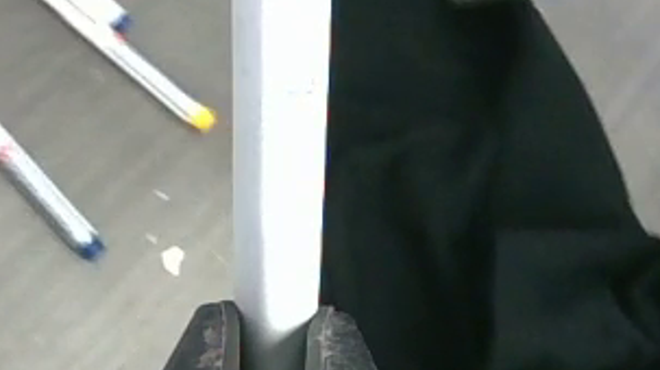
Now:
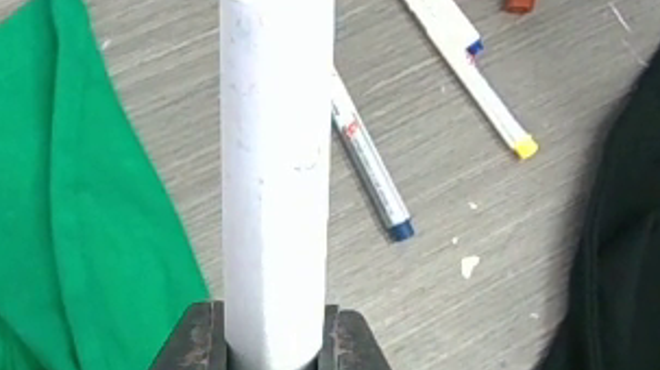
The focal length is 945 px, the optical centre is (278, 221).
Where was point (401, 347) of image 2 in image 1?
[124, 367]
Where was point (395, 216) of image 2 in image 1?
[78, 235]
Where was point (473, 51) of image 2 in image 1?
[120, 26]
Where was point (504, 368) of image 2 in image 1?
hidden
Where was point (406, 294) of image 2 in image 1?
[114, 313]
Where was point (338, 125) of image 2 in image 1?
out of view
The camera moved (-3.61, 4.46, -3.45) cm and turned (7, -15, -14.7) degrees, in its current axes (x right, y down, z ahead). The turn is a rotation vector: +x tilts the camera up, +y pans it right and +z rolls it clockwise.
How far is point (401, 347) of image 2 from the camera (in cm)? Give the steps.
Match in image 1: (124, 367)
Lens distortion: small
Without the rotation = (124, 367) rotated by (-7, 15, 14.7) degrees = (323, 472)
Shift in y = 472 - 347 = 125 px
Pixels from centre = 472 - 221 = 251 px
Depth = (focal length · move down - pixels from centre · move ahead) / shift = (945 · 4.46 - 251 · (-3.45)) / 125 = (4214.7 - (-865.95)) / 125 = 5080.65 / 125 = 40.6 cm
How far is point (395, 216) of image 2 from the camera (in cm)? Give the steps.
Match in image 1: (78, 235)
Lens distortion: small
Without the rotation = (78, 235) rotated by (-7, 15, 14.7) degrees = (314, 330)
Shift in y = 330 - 216 = 114 px
Pixels from centre = 330 - 221 = 109 px
Depth = (focal length · move down - pixels from centre · move ahead) / shift = (945 · 4.46 - 109 · (-3.45)) / 114 = (4214.7 - (-376.05)) / 114 = 4590.75 / 114 = 40.3 cm
